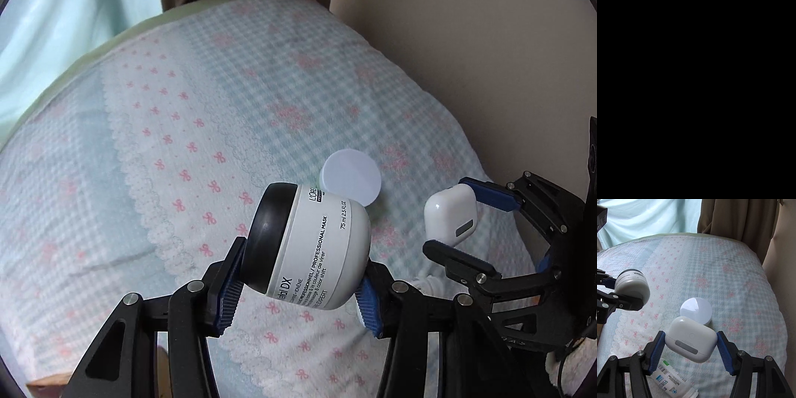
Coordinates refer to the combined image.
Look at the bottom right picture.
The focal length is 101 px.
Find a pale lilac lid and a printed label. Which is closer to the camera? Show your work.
Pale lilac lid: at (696, 311), depth ~ 20.9 cm
Printed label: at (674, 381), depth ~ 14.3 cm
Compare the depths: 14.3 < 20.9
Answer: printed label
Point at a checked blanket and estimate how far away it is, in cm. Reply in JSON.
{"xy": [739, 277], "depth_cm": 30.4}
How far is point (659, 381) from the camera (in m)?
0.141
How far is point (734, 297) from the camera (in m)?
0.265
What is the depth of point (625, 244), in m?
0.502
